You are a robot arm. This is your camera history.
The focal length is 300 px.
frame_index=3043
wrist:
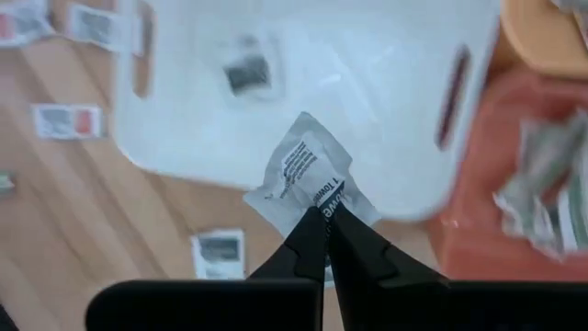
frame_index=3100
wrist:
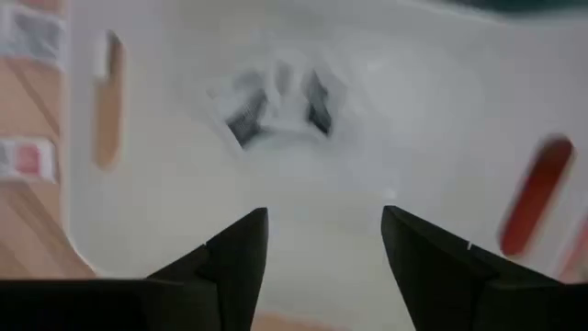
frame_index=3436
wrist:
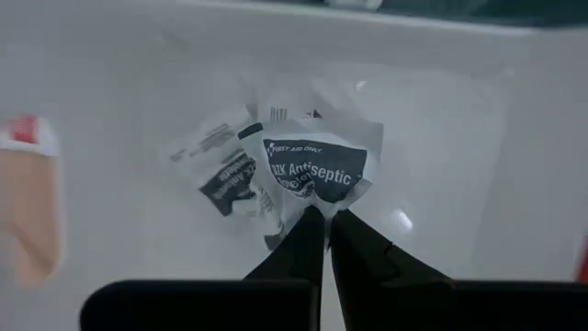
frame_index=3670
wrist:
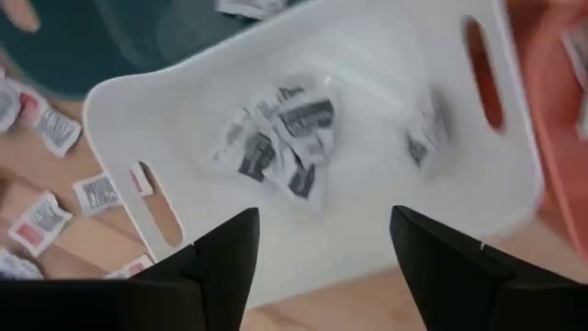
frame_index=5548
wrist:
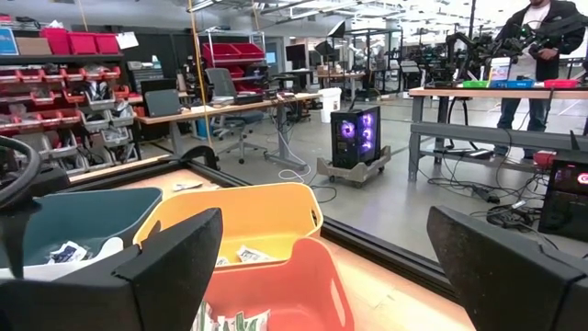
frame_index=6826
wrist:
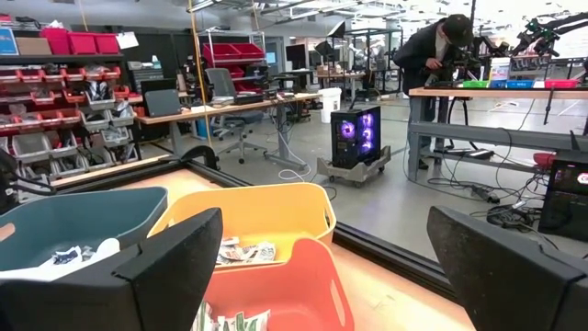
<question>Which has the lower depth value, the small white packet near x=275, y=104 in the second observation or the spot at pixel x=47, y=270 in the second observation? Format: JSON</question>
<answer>{"value": "small white packet near x=275, y=104 in the second observation"}</answer>
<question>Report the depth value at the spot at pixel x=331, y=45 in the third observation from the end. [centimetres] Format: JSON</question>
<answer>{"value_cm": 20.0}</answer>
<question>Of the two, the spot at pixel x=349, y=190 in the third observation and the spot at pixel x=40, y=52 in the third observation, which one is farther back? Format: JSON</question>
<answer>{"value": "spot at pixel x=40, y=52 in the third observation"}</answer>
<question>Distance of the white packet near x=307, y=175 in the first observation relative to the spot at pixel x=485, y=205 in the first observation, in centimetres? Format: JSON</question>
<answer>{"value_cm": 19.3}</answer>
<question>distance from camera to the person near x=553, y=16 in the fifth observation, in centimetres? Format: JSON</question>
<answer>{"value_cm": 201.8}</answer>
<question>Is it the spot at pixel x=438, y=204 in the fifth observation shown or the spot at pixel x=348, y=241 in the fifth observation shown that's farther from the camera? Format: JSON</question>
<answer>{"value": "spot at pixel x=438, y=204 in the fifth observation shown"}</answer>
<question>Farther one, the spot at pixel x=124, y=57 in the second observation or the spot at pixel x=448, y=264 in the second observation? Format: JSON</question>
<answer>{"value": "spot at pixel x=124, y=57 in the second observation"}</answer>
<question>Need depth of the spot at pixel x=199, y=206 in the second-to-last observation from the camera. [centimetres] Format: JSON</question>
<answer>{"value_cm": 42.5}</answer>
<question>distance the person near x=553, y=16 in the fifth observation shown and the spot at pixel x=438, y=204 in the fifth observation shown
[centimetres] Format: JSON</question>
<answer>{"value_cm": 149.5}</answer>
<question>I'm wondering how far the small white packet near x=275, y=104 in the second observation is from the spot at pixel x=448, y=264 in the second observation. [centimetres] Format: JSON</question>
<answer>{"value_cm": 12.7}</answer>
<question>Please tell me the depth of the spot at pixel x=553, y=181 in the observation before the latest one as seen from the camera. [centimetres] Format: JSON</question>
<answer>{"value_cm": 176.2}</answer>
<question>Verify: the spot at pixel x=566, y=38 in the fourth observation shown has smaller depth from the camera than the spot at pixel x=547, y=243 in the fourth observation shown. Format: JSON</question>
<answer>{"value": true}</answer>
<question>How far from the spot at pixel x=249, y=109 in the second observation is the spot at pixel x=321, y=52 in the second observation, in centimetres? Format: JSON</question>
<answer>{"value_cm": 5.2}</answer>
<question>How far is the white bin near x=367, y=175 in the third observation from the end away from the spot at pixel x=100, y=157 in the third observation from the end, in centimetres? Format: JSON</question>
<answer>{"value_cm": 16.8}</answer>
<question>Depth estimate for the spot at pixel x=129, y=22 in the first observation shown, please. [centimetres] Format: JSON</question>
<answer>{"value_cm": 24.2}</answer>
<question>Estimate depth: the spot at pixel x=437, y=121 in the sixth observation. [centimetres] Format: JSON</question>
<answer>{"value_cm": 220.2}</answer>
